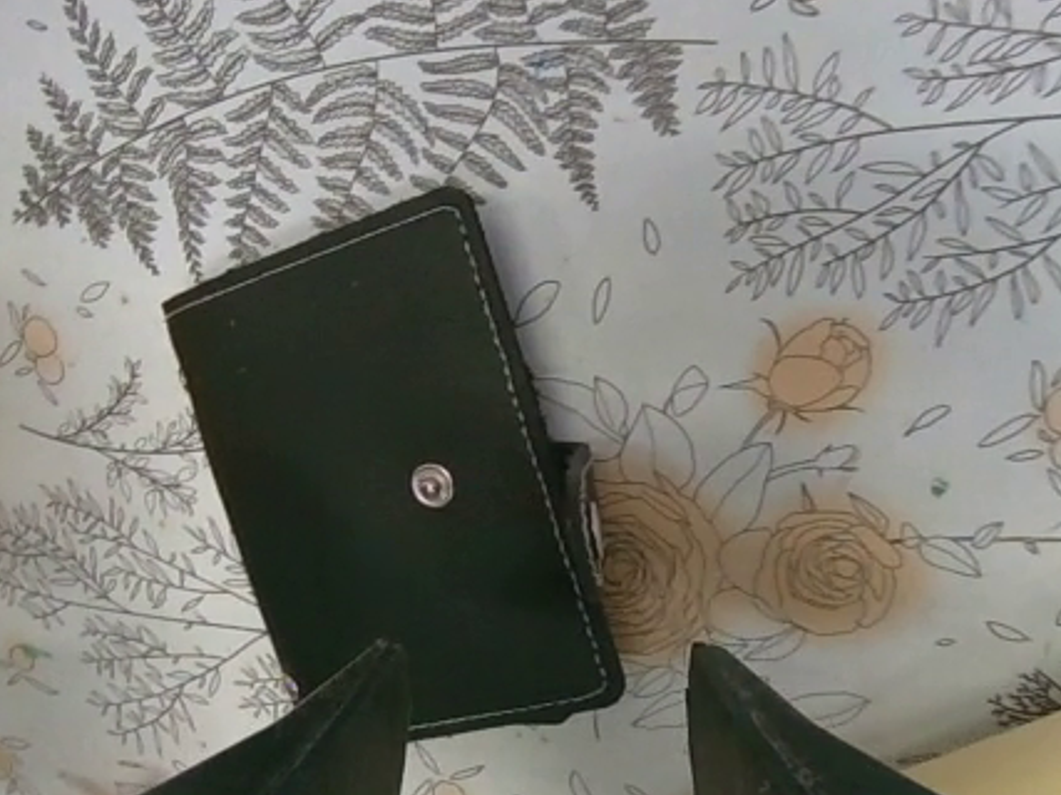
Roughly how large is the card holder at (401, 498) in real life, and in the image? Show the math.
True size ≈ 10.2 cm
Edge pixels: (315, 241), (495, 723)
Size in the image = √((495 - 315)² + (723 - 241)²) = 515 px
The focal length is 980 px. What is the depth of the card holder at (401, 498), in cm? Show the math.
Depth = focal length · true size / size in the image = 980 · 10.2 / 515 = 19.4 cm
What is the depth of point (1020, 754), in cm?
16.6
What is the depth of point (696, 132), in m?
0.173
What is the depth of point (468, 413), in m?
0.186
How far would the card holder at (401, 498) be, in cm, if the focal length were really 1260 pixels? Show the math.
Depth = focal length · true size / size in the image = 1260 · 10.2 / 515 = 25.0 cm
